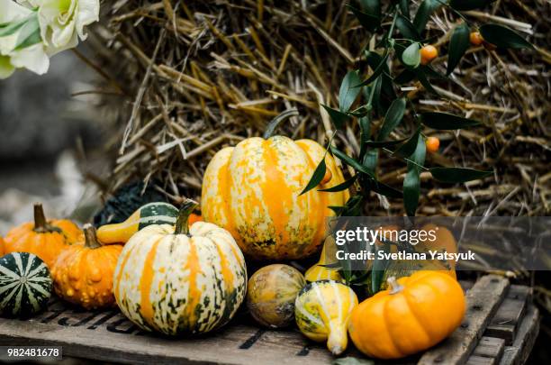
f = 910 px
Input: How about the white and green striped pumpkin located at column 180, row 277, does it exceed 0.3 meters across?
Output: no
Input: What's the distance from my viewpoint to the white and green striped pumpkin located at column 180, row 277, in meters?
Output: 0.919 meters from the camera.
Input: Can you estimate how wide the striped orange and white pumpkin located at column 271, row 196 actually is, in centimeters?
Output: roughly 15.8 centimeters
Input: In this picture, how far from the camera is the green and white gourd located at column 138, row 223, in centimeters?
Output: That's 107.8 centimeters.
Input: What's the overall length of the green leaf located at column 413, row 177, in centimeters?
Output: It measures roughly 8.2 centimeters.
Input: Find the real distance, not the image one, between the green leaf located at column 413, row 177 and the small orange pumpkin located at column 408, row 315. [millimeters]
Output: 147 millimeters
